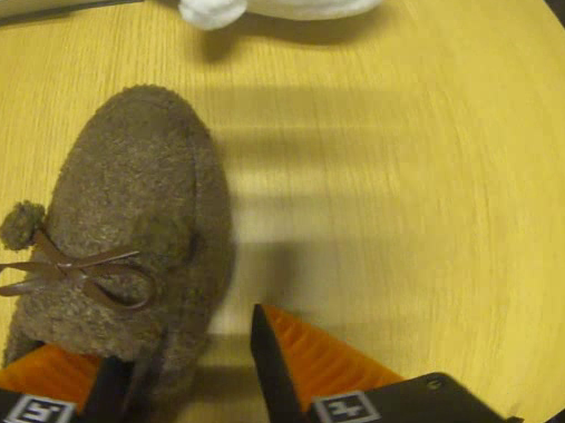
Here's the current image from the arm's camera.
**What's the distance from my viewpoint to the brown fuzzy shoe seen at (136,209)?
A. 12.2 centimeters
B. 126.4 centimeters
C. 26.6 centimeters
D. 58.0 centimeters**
A.

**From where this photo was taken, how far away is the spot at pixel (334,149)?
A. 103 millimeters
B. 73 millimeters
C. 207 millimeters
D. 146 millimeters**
C.

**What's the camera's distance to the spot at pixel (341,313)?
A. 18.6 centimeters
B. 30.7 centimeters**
A.

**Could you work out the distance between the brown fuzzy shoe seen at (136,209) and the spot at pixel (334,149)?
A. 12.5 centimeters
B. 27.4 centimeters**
A.

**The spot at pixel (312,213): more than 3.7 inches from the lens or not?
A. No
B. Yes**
B.

